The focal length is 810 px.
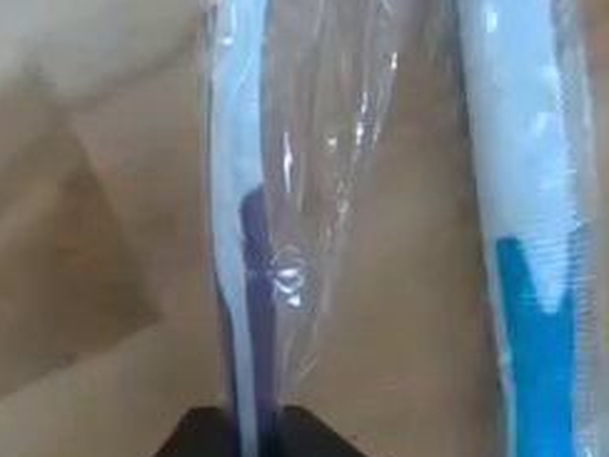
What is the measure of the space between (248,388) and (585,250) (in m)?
0.052

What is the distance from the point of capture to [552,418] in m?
0.123

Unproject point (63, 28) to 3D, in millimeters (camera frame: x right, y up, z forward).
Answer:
(-32, 26, 106)

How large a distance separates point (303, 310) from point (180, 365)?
0.019 metres

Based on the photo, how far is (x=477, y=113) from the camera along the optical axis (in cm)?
11.8

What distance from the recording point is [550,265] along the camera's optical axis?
0.119m

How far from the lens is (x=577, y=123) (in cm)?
12.2

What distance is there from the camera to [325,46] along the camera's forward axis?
0.114 metres

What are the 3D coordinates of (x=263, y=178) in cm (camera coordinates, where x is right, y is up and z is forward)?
(-0.6, 0.7, 11.4)

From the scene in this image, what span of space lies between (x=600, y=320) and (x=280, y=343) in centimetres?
4.8

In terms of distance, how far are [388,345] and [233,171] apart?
34 millimetres

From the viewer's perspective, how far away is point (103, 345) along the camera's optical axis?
110 millimetres

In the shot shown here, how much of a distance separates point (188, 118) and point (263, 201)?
0.050 feet

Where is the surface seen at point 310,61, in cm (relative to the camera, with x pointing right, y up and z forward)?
(0.0, 2.3, 11.4)

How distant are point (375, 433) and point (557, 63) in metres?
0.058

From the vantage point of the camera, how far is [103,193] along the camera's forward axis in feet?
0.356

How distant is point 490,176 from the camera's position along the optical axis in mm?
119

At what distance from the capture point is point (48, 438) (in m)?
0.110
